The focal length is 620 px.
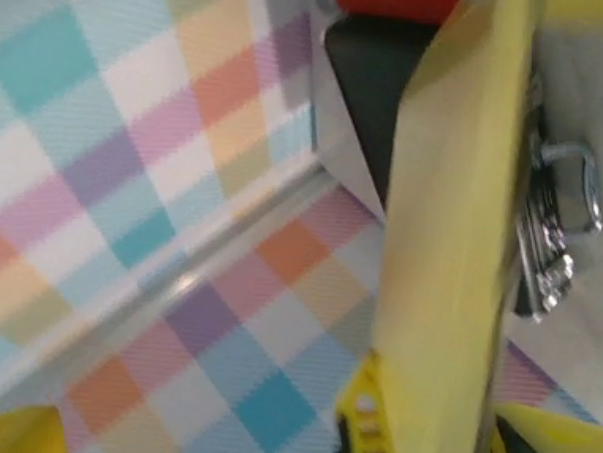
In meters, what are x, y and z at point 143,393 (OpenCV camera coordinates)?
(-0.227, 0.239, 0.886)

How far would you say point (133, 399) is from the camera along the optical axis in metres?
0.881

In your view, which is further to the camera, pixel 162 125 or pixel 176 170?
pixel 176 170

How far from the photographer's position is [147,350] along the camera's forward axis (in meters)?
0.915

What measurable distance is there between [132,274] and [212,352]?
16.3 centimetres

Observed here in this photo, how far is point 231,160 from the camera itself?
2.790 feet

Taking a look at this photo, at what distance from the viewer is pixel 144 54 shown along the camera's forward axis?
0.612 m

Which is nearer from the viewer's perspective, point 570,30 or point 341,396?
point 341,396

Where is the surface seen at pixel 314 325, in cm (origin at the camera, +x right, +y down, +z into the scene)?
(1.7, 14.5, 92.5)

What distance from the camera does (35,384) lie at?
880 mm

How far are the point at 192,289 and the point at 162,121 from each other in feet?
1.106

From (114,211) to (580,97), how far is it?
1.731 ft

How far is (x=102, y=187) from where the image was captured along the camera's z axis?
710 millimetres

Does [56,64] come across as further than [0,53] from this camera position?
Yes

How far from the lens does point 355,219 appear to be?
1.006 metres

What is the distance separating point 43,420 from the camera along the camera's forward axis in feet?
0.276

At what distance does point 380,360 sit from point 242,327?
2.125ft

